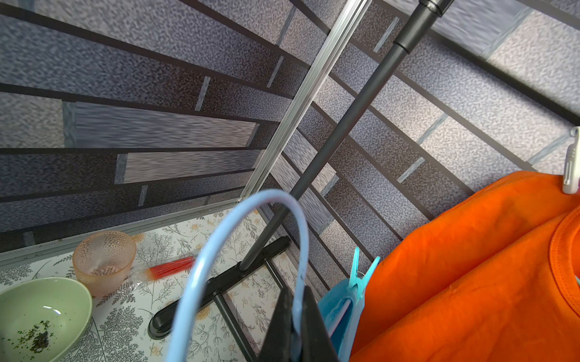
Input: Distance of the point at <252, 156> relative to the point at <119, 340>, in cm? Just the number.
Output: 47.7
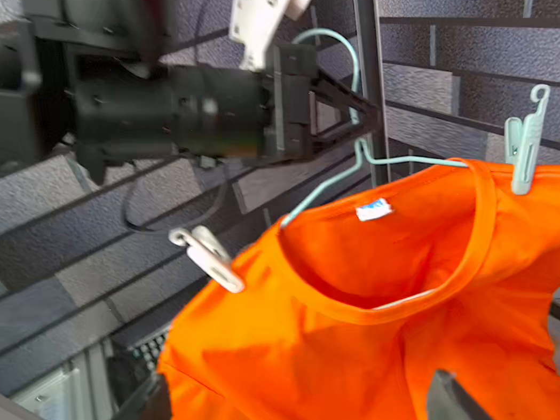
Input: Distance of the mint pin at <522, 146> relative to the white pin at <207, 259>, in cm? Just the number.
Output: 26.6
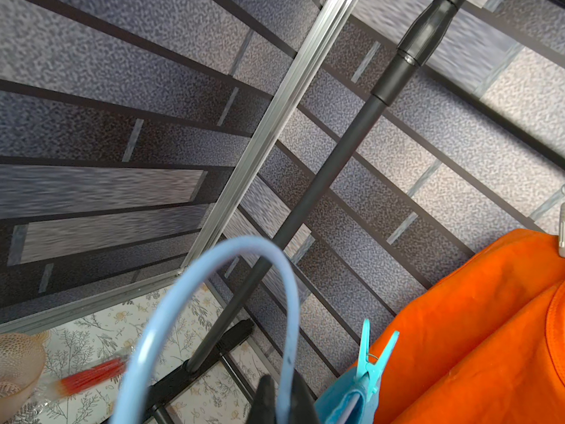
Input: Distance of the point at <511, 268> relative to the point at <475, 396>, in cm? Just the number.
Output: 15.6
